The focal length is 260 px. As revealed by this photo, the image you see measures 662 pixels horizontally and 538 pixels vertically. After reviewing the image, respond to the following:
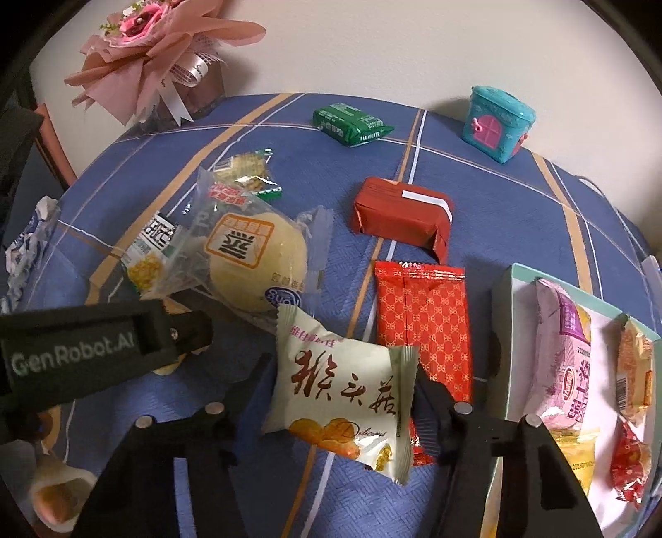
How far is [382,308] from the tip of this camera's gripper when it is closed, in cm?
4.1

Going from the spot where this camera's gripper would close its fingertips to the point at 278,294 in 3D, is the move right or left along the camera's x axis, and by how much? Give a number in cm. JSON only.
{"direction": "left", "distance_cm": 2.9}

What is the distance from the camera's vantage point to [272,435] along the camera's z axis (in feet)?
0.384

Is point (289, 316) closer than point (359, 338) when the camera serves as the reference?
Yes

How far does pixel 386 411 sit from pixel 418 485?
2.38 inches

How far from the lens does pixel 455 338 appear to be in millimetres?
133

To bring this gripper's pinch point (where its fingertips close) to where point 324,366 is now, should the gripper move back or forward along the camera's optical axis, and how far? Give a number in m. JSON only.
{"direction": "back", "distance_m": 0.024}

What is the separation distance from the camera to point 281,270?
0.122 meters

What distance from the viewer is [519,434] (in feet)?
0.184

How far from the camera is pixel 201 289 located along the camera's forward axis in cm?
15.8

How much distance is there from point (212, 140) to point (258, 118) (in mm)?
74

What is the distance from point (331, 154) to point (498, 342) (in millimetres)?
221

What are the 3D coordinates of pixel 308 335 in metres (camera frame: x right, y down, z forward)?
(-0.012, 0.020, 0.114)

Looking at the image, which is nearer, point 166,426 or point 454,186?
point 166,426

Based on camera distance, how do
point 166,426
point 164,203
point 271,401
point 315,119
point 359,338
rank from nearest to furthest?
1. point 166,426
2. point 271,401
3. point 359,338
4. point 164,203
5. point 315,119

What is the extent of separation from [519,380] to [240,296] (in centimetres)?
17.5

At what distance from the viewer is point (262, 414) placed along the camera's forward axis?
86mm

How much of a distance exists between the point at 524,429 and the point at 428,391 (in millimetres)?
40

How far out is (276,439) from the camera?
0.381 feet

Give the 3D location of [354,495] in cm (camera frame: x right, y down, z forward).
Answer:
(1.0, 10.6, 10.1)

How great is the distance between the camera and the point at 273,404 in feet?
0.322

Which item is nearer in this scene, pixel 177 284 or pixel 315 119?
pixel 177 284

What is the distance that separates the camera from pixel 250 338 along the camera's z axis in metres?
0.143

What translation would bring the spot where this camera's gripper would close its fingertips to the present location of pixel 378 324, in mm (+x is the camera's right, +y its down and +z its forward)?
(24, -18, 13)

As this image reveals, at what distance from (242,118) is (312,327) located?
0.348m

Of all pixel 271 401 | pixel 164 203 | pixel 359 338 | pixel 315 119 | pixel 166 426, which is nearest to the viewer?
pixel 166 426

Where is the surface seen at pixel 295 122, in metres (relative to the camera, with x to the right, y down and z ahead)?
(-0.051, -0.218, 0.272)
